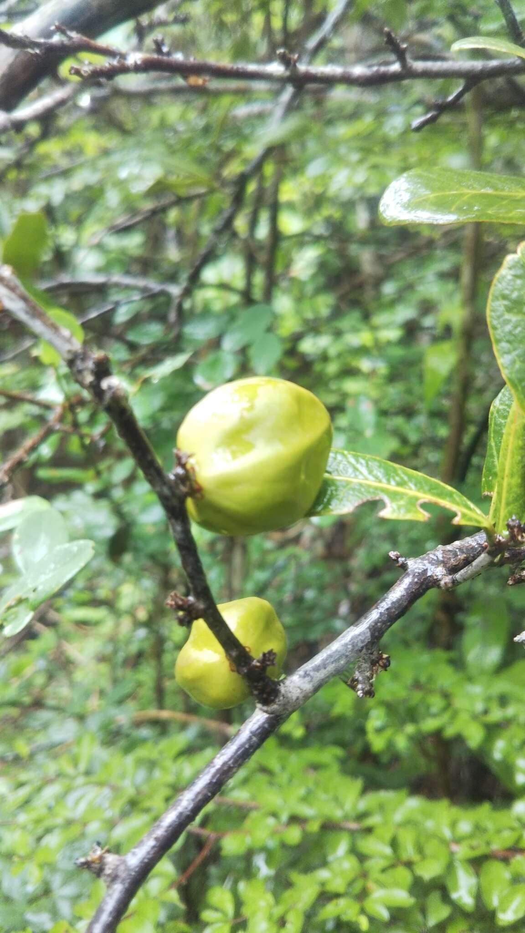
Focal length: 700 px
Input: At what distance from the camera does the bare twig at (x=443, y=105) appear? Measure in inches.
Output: 9.2 inches
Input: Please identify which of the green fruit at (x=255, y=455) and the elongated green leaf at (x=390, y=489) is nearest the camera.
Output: The green fruit
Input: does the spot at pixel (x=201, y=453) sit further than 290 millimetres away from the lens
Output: No
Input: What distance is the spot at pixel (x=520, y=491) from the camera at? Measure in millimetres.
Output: 161 millimetres
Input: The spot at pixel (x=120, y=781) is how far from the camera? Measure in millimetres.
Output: 313 millimetres
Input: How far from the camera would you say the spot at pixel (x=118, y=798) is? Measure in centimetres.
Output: 30.0 centimetres
